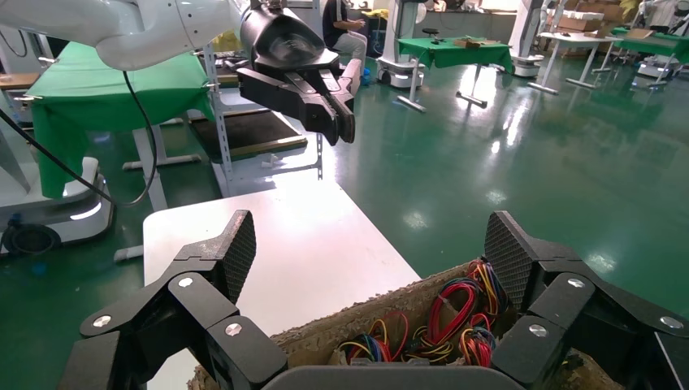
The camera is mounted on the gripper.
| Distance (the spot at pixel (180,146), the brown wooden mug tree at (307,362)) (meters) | Can't see any brown wooden mug tree. |
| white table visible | Yep. |
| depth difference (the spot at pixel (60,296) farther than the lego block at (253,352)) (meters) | No lego block in view. |
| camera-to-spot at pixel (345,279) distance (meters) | 0.8 |
